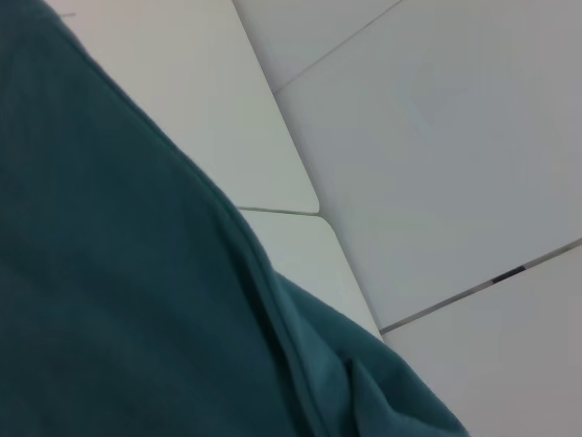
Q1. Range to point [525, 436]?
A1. ~72.7 cm

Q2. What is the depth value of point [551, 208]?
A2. ~71.8 cm

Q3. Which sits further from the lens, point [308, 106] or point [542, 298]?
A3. Point [308, 106]

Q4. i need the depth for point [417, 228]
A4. ~80.1 cm

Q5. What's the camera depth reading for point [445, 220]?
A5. ~78.1 cm

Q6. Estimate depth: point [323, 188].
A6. ~87.8 cm

